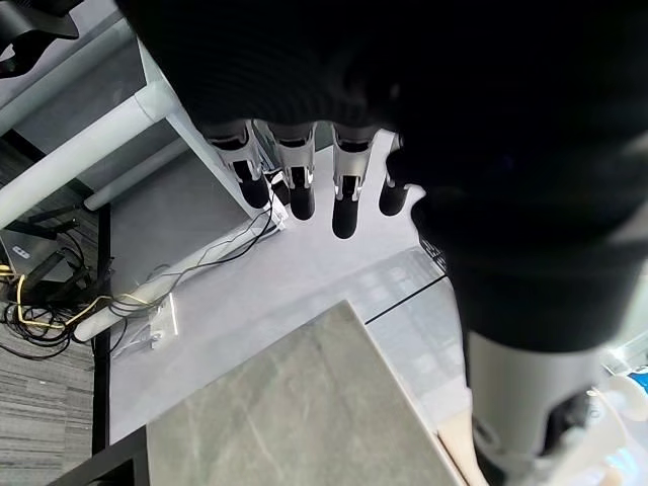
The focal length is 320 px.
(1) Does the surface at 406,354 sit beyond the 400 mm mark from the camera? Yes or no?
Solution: yes
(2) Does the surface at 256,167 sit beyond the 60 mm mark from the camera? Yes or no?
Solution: yes
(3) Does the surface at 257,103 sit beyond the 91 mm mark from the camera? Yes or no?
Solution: no
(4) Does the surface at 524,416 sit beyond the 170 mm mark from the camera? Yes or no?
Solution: no
